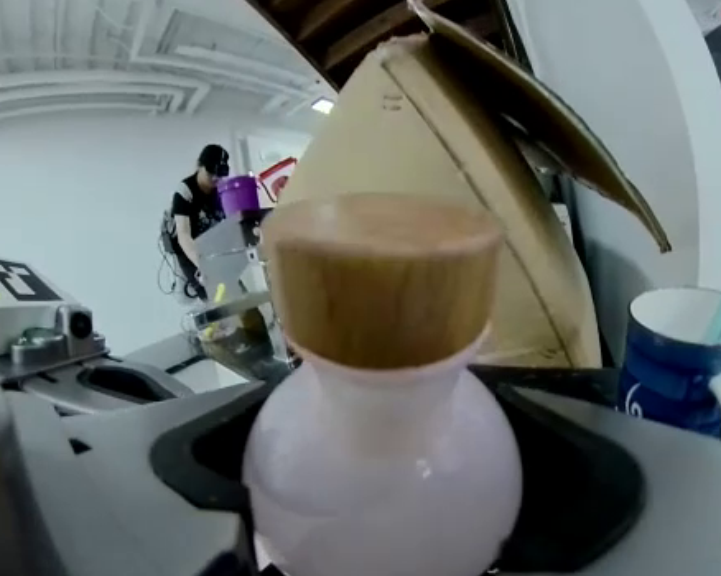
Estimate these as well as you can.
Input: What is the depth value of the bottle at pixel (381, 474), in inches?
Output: 2.5
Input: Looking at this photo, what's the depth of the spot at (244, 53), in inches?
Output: 56.7
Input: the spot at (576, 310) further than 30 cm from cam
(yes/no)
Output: No
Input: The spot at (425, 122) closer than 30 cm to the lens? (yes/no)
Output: Yes
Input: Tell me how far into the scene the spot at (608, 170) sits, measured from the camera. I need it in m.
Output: 0.108
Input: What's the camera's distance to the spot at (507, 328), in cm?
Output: 20.5
